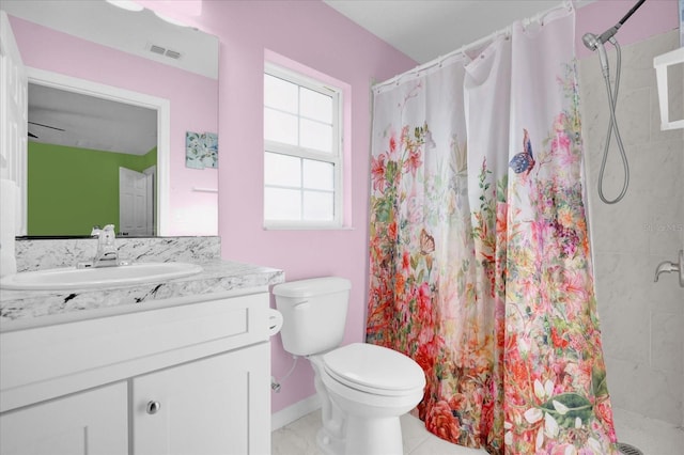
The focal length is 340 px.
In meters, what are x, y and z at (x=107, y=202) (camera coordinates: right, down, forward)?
(-0.92, -0.10, 1.33)

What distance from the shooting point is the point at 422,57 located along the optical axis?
8.80 feet

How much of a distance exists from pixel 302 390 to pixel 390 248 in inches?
40.2

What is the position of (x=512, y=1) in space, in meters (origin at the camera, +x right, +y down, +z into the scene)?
(1.02, -1.35, 2.03)

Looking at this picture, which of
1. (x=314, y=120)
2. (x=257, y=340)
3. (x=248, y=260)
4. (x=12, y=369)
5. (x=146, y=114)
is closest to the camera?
(x=12, y=369)

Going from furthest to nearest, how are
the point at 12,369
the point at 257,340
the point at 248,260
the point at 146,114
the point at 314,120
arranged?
1. the point at 314,120
2. the point at 248,260
3. the point at 146,114
4. the point at 257,340
5. the point at 12,369

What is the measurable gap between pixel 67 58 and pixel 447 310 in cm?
201

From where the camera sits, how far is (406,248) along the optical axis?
2084 millimetres

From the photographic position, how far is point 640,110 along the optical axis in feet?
6.21

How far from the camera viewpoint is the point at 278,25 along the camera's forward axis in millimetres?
1864

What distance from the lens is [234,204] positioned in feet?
5.54

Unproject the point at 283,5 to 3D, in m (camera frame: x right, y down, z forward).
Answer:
(-0.32, -1.24, 1.89)

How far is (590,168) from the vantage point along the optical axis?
2045 millimetres

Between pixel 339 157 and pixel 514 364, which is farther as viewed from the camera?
pixel 339 157

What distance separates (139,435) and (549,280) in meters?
1.56

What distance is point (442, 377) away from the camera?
1.82 meters

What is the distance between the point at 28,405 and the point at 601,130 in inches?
107

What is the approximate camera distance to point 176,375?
88cm

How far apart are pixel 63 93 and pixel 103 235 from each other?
1.84 feet

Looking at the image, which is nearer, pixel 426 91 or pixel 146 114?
pixel 146 114

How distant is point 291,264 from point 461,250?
94 centimetres

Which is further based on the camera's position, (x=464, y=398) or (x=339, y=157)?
(x=339, y=157)

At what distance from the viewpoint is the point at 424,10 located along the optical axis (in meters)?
2.12
